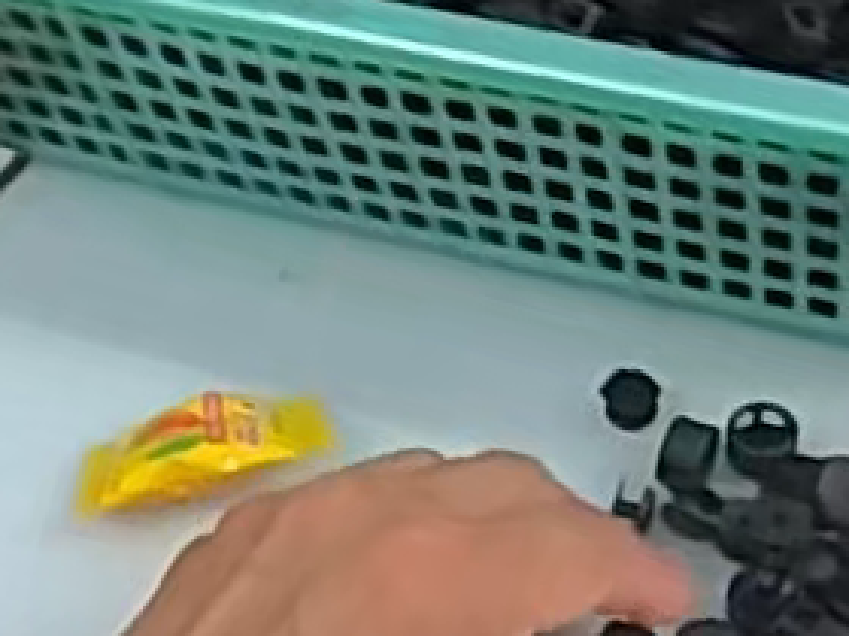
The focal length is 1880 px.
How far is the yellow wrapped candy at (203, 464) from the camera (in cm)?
44.6
